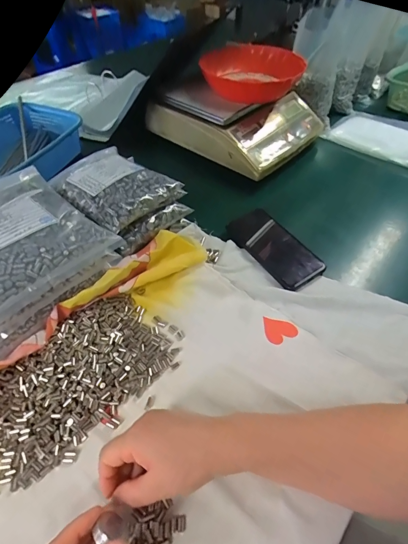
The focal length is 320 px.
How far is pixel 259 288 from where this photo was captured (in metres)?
0.460

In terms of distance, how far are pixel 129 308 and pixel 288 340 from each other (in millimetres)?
219

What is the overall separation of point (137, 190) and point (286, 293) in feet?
0.859

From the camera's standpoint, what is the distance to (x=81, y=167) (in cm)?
49.4

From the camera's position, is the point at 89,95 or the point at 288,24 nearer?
the point at 89,95

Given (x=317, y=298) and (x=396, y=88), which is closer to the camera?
(x=317, y=298)

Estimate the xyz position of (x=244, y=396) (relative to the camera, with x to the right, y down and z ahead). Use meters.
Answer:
(0.047, 0.144, 0.367)

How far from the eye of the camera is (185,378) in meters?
0.383

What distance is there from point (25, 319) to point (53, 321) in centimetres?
3.1

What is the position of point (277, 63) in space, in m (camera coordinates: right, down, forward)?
(0.160, -0.456, 0.696)

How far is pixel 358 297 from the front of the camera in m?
0.447

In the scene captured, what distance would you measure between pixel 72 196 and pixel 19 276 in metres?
0.164

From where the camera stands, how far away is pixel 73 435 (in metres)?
0.337

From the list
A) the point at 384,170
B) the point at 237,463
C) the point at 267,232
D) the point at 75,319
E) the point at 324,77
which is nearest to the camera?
the point at 237,463

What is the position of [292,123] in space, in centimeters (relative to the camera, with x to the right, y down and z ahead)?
(19.5, -32.7, 70.3)

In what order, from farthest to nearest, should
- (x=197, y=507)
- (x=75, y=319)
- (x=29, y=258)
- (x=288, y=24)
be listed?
(x=288, y=24) > (x=75, y=319) > (x=29, y=258) > (x=197, y=507)

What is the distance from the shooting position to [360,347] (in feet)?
1.310

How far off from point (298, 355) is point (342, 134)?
58.7 cm

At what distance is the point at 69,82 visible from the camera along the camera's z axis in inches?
36.74

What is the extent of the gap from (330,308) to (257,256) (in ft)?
0.438

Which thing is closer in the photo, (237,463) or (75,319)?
(237,463)

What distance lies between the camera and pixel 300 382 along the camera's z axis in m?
0.376

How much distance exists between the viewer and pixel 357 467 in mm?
279
